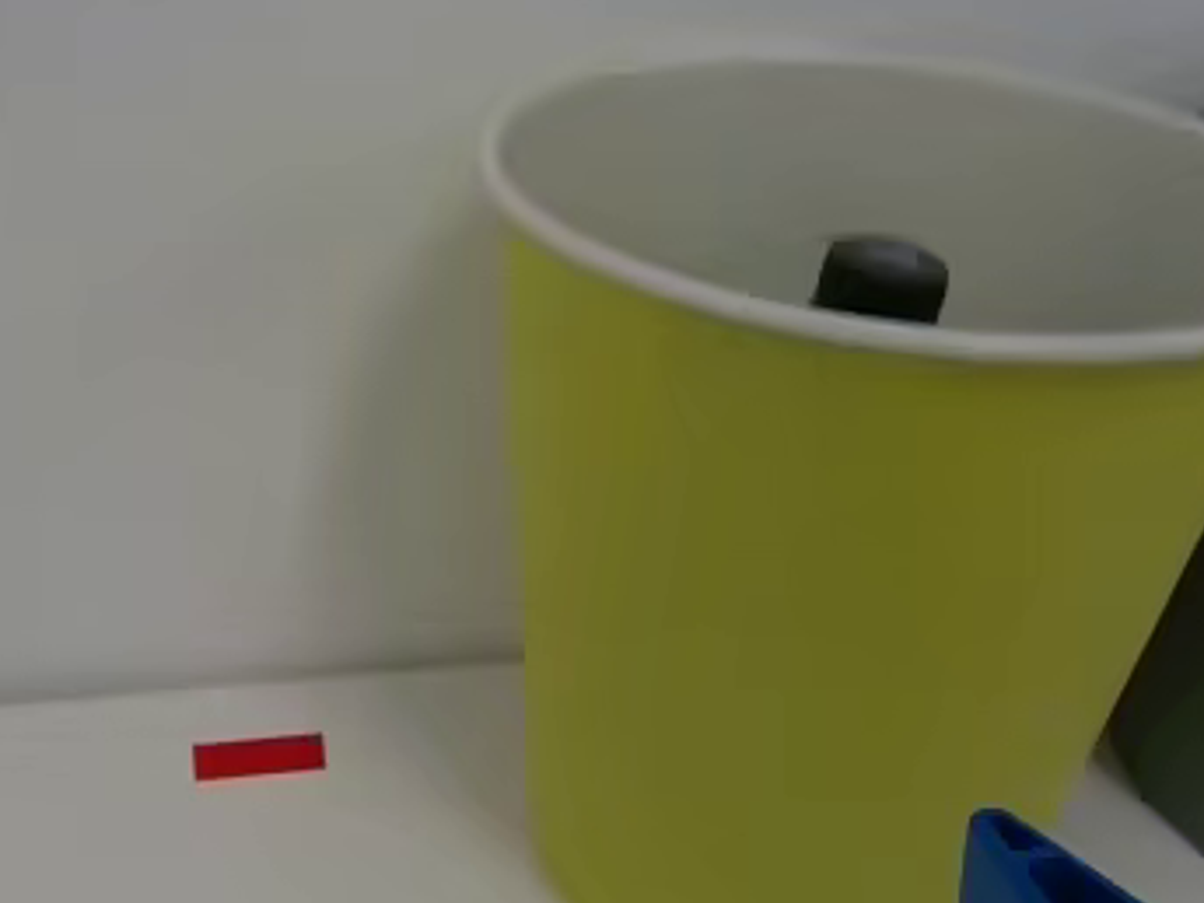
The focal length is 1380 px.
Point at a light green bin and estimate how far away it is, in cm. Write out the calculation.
Pixel: (838, 638)
Edges: (519, 537), (1198, 537)
Apparent size = 1198 − 519 = 679 px
True size ≈ 16.8 cm
Depth = focal length × true size ÷ apparent size = 1380 × 16.8 ÷ 679 = 34.1 cm
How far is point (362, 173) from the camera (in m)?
0.423
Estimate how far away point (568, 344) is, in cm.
31.1
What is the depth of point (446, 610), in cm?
52.1
